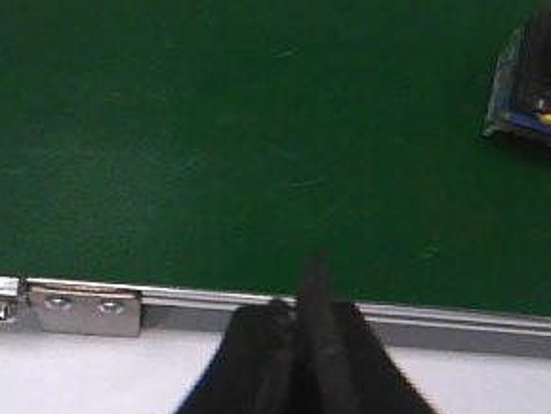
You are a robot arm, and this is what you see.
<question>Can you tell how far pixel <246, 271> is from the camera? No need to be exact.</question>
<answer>About 0.29m from the camera.</answer>
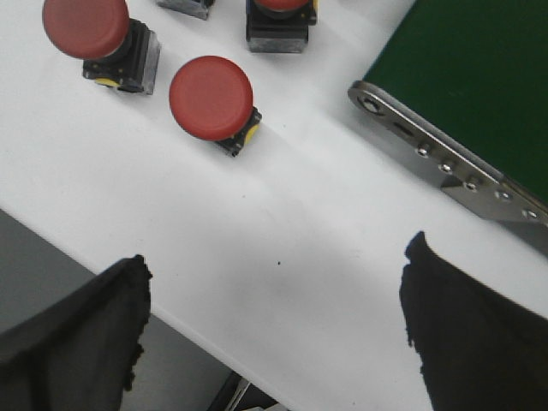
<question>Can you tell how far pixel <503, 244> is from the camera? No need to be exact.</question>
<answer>About 0.27m from the camera.</answer>
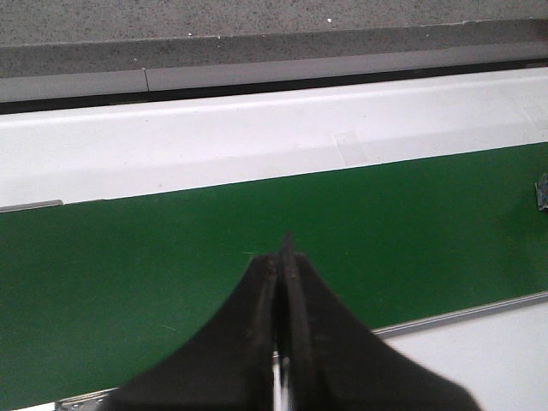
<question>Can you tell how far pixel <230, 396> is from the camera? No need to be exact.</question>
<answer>About 0.06m from the camera.</answer>
